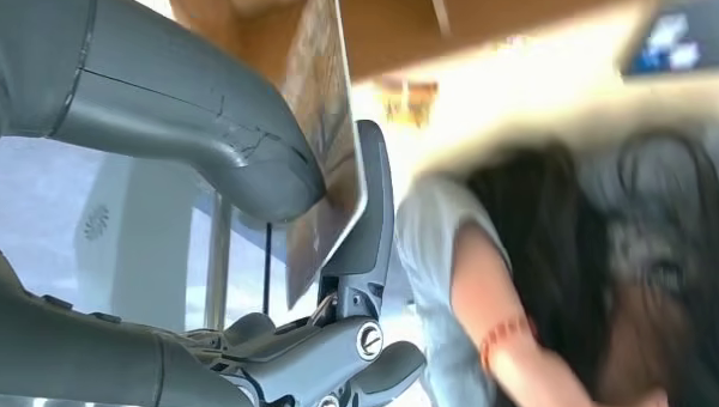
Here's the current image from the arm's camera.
Work out which of the spot at pixel (626, 210) and the spot at pixel (484, 303) is closer to the camera. The spot at pixel (484, 303).
Which one is less deep in the scene, the spot at pixel (473, 190) or the spot at pixel (561, 340)? The spot at pixel (561, 340).
Using depth, how far is the spot at pixel (561, 340) from the spot at pixel (626, 210) (inches)? ~5.6 in.
Is the spot at pixel (632, 314) at less than 7.2 in from the camera? Yes or no? No.
Based on this photo, what's the distance between the spot at pixel (484, 303) and the spot at pixel (579, 362) (inches)? ~4.1 in.
